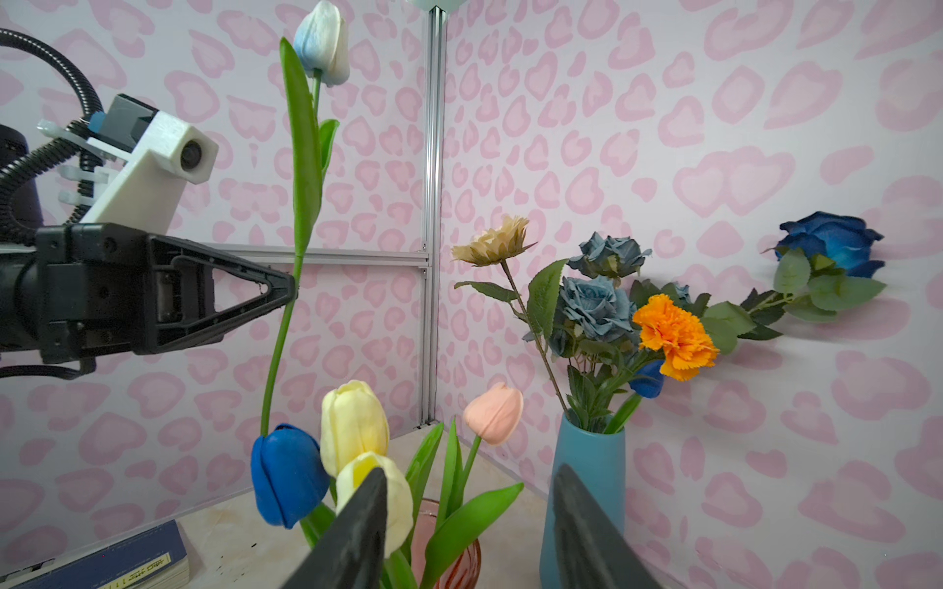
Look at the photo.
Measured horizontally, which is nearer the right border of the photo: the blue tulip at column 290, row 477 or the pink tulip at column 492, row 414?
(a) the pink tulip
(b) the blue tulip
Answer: (a) the pink tulip
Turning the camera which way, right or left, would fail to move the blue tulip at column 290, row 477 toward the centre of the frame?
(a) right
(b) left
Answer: (a) right
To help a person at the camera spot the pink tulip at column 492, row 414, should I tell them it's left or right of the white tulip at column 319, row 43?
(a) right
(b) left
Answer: (a) right
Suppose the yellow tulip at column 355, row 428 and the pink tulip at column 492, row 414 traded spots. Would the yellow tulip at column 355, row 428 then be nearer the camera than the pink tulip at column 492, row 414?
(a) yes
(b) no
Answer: (b) no
